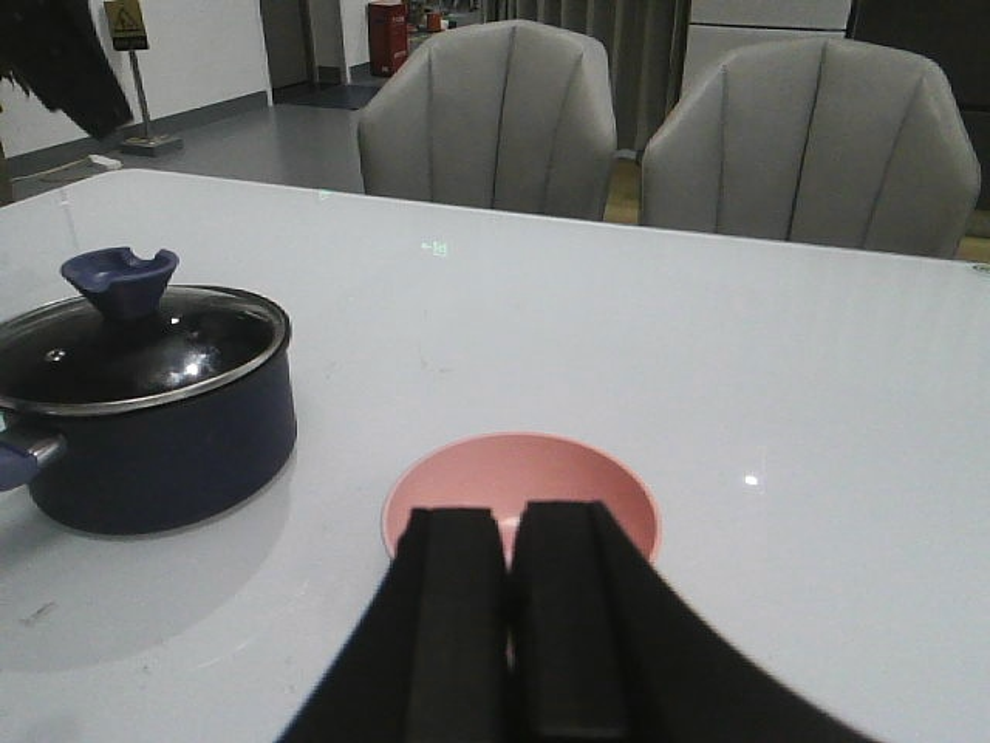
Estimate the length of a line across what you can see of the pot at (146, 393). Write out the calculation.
Actual span ≈ 15.4 cm
Opposite edges: (147, 260), (147, 531)
Span in pixels = 531 − 260 = 271 px
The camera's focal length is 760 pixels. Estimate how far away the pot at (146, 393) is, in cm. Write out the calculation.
Distance from the camera = focal length × actual span ÷ span in pixels = 760 × 15.4 ÷ 271 = 43.2 cm
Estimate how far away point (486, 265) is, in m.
0.800
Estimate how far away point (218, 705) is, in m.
0.343
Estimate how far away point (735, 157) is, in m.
1.229
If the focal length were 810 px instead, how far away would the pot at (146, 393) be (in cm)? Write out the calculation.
Distance from the camera = focal length × actual span ÷ span in pixels = 810 × 15.4 ÷ 271 = 46.0 cm
